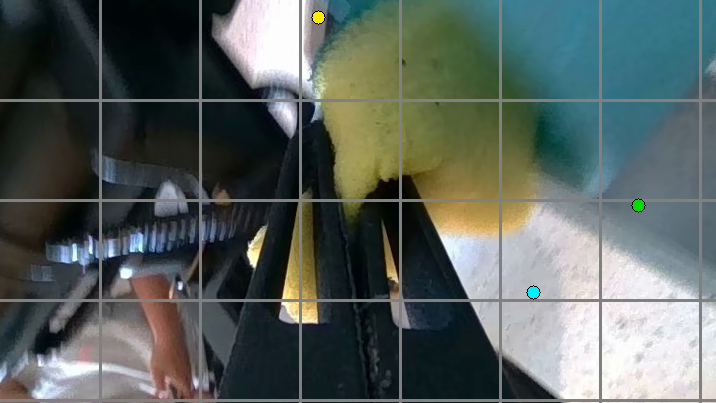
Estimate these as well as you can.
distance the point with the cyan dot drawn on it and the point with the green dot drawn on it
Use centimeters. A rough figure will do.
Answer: 7 cm
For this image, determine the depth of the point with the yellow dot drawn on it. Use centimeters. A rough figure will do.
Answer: 39 cm
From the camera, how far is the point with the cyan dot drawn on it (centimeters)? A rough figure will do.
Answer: 33 cm
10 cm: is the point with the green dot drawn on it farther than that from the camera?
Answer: yes
